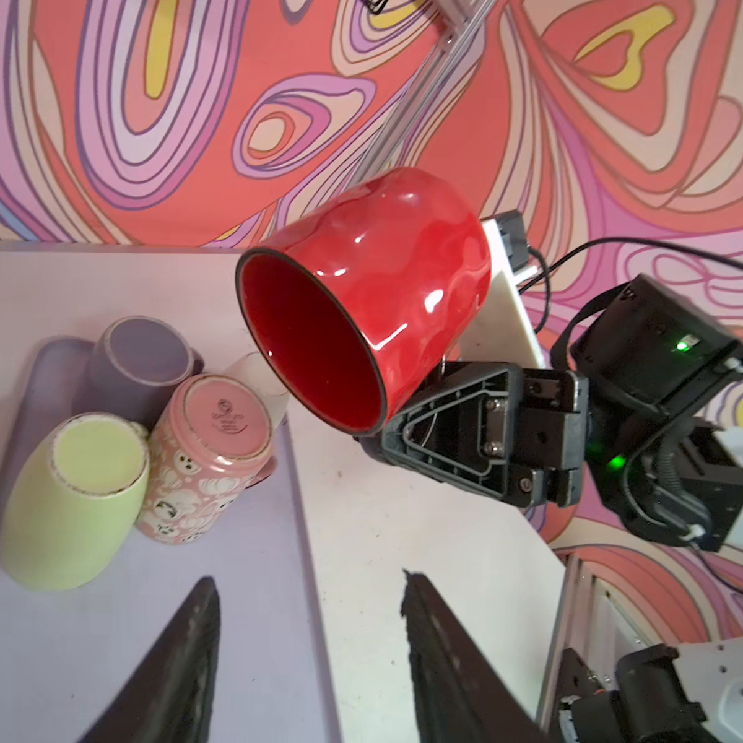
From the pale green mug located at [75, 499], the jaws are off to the right as seen in the photo.
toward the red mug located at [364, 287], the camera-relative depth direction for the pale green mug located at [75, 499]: closer
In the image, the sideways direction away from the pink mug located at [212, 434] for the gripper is right.
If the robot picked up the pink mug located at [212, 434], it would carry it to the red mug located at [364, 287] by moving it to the right in the frame.
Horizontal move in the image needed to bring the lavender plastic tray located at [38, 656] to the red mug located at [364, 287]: right.
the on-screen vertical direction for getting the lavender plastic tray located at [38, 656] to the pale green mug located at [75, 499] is up
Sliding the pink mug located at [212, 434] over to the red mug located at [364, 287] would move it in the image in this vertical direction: up.
